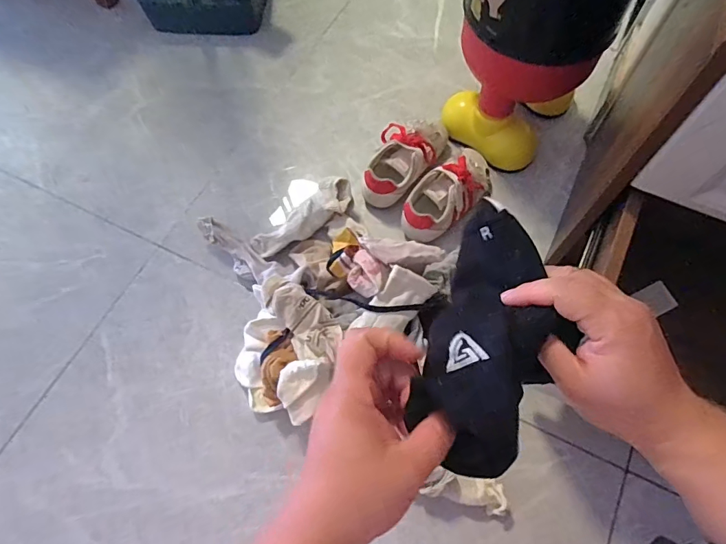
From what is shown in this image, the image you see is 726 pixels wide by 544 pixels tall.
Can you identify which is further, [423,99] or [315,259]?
[423,99]

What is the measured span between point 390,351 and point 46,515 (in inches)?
25.45

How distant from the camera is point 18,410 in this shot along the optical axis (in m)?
0.694

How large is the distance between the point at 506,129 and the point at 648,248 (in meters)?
0.331

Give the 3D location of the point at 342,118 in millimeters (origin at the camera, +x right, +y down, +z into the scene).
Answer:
(-39, -304, 885)

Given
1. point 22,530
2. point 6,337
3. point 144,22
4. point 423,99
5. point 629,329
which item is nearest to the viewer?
point 629,329

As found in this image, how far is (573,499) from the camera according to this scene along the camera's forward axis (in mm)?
596

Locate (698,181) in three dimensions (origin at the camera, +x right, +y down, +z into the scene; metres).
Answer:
(0.360, -0.097, 0.447)

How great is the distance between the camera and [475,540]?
0.590 m

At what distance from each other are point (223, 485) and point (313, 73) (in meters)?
0.776

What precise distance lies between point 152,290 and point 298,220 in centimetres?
26.5

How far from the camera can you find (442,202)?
28.81 inches

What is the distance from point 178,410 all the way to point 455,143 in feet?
2.133

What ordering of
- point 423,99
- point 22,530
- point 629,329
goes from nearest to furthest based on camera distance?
point 629,329
point 22,530
point 423,99

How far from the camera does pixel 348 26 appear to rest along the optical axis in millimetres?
994

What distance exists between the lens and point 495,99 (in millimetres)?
743

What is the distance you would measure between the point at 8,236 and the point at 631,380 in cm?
94.2

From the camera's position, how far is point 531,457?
620mm

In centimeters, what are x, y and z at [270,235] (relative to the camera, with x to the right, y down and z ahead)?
(-14.9, -5.9, 74.1)

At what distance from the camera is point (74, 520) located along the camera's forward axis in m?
0.638

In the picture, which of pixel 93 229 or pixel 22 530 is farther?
pixel 93 229

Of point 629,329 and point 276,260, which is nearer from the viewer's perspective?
point 629,329

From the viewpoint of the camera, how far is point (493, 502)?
575 mm
